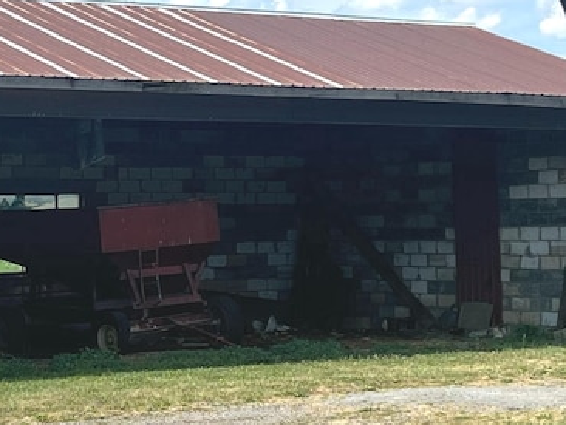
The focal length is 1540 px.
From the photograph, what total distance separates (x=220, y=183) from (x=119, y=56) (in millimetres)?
8430

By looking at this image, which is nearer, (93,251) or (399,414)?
(399,414)

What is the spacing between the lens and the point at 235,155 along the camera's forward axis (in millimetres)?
29329

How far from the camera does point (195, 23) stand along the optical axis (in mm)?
25765

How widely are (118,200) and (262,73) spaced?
7317mm

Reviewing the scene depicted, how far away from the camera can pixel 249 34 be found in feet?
83.2

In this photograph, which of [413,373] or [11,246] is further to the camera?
[11,246]

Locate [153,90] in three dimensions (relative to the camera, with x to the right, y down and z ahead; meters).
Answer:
(-1.65, -1.56, 19.55)

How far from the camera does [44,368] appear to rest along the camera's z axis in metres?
19.5

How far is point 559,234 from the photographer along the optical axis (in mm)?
24876

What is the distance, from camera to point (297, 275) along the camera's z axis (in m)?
30.0

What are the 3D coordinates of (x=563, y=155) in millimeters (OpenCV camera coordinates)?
(4459, -911, 24617)

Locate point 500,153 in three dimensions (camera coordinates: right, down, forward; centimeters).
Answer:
(364, -99, 2593)

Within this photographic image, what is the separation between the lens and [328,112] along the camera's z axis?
21.9m

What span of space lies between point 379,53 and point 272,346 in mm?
5606

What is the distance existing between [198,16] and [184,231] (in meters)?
5.17

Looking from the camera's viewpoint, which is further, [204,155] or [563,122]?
[204,155]

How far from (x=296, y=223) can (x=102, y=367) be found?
1088 cm

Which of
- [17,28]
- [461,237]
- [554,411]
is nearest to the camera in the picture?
[554,411]

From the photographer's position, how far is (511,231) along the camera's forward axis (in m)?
25.9

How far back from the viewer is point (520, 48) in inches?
1145

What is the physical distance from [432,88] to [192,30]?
16.2 ft

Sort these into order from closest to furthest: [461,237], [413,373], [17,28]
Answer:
[413,373], [17,28], [461,237]
